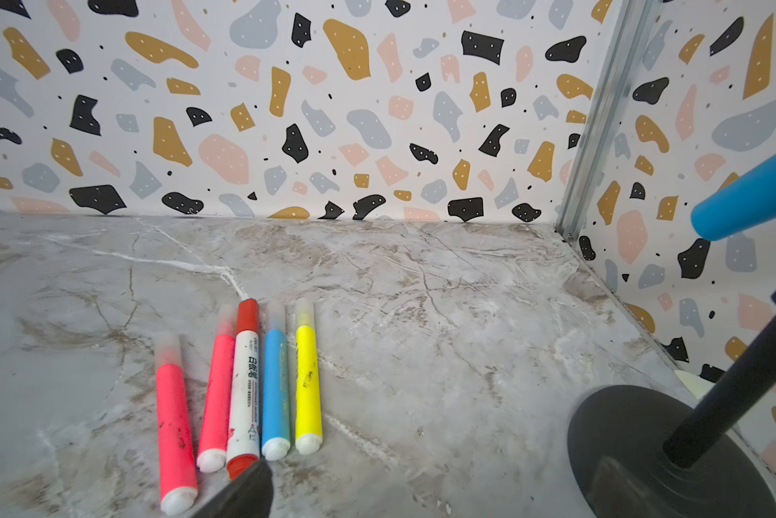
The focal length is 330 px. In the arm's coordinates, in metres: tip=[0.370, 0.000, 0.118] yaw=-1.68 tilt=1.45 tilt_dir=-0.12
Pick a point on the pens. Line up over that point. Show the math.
Pens: pixel (242, 383)
Spot straight below the gripper: below the image
Offset right in the image ~ -0.123 m
Offset up in the image ~ 0.098 m
Image right, in the arm's axes = (cos(yaw), sin(yaw)) = (cos(-1.68), sin(-1.68)) = (-0.109, -0.994)
Image up, in the arm's axes = (-sin(yaw), cos(yaw)) = (0.994, -0.109)
Move = offset right * image right + offset up * image up = -0.123 * (-0.109, -0.994) + 0.098 * (0.994, -0.109) = (0.111, 0.112) m
Goal = tip + move = (0.370, 0.000) + (0.111, 0.112) = (0.481, 0.112) m
Distance to move = sqrt(0.111**2 + 0.112**2) = 0.158 m
Lined up to begin with (within 0.02 m)? 0.158 >= 0.02, so no
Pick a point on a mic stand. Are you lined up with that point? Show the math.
Mic stand: pixel (672, 465)
Spot straight below the gripper: below the image
Offset right in the image ~ 0.148 m
Offset up in the image ~ 0.058 m
Image right, in the arm's axes = (cos(yaw), sin(yaw)) = (cos(-1.68), sin(-1.68)) = (-0.109, -0.994)
Image up, in the arm's axes = (-sin(yaw), cos(yaw)) = (0.994, -0.109)
Move = offset right * image right + offset up * image up = 0.148 * (-0.109, -0.994) + 0.058 * (0.994, -0.109) = (0.042, -0.153) m
Goal = tip + move = (0.370, 0.000) + (0.042, -0.153) = (0.412, -0.153) m
Distance to move = sqrt(0.042**2 + (-0.153)**2) = 0.159 m
Lined up (within 0.02 m)? 0.159 >= 0.02, so no
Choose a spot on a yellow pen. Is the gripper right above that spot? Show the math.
Yellow pen: pixel (308, 379)
Spot straight below the gripper: below the image
Offset right in the image ~ -0.083 m
Offset up in the image ~ 0.106 m
Image right, in the arm's axes = (cos(yaw), sin(yaw)) = (cos(-1.68), sin(-1.68)) = (-0.109, -0.994)
Image up, in the arm's axes = (-sin(yaw), cos(yaw)) = (0.994, -0.109)
Move = offset right * image right + offset up * image up = -0.083 * (-0.109, -0.994) + 0.106 * (0.994, -0.109) = (0.114, 0.071) m
Goal = tip + move = (0.370, 0.000) + (0.114, 0.071) = (0.484, 0.071) m
Distance to move = sqrt(0.114**2 + 0.071**2) = 0.134 m
Lined up (within 0.02 m)? 0.134 >= 0.02, so no
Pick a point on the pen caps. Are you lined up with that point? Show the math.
Pen caps: pixel (248, 314)
Spot straight below the gripper: below the image
Offset right in the image ~ -0.150 m
Offset up in the image ~ 0.163 m
Image right, in the arm's axes = (cos(yaw), sin(yaw)) = (cos(-1.68), sin(-1.68)) = (-0.109, -0.994)
Image up, in the arm's axes = (-sin(yaw), cos(yaw)) = (0.994, -0.109)
Move = offset right * image right + offset up * image up = -0.150 * (-0.109, -0.994) + 0.163 * (0.994, -0.109) = (0.178, 0.131) m
Goal = tip + move = (0.370, 0.000) + (0.178, 0.131) = (0.548, 0.131) m
Distance to move = sqrt(0.178**2 + 0.131**2) = 0.221 m
Lined up (within 0.02 m)? 0.221 >= 0.02, so no
